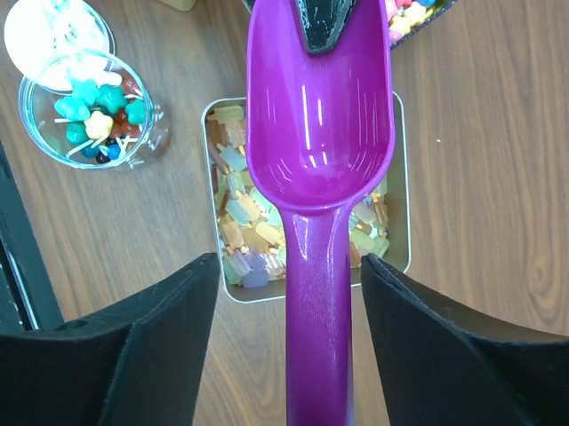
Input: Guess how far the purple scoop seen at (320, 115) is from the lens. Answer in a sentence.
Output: It's 15.5 centimeters away.
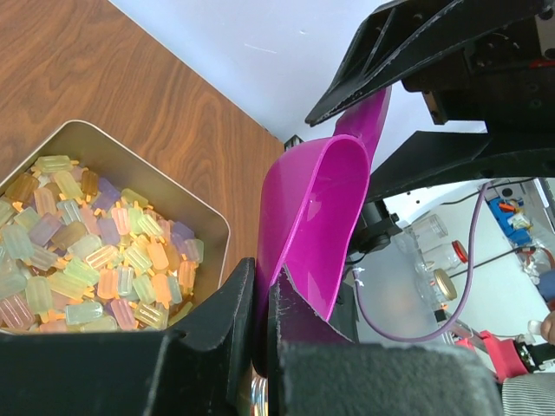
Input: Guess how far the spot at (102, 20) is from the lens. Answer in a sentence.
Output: It's 47.6 centimeters away.
